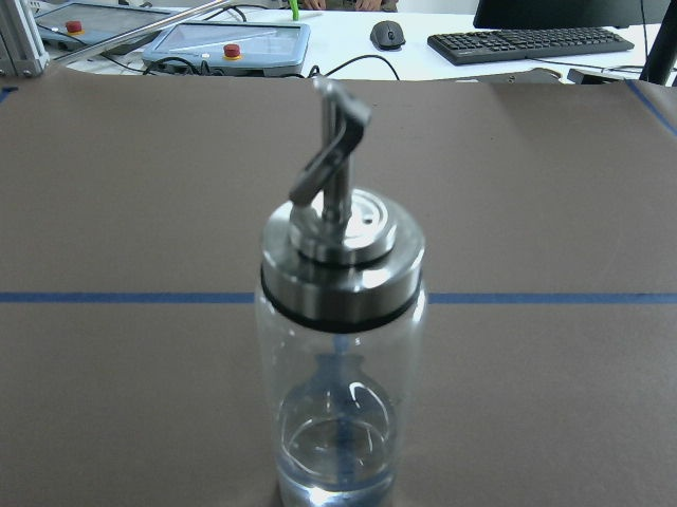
**Do you think point (x=240, y=208) or point (x=168, y=51) is closer to the camera?**
point (x=240, y=208)

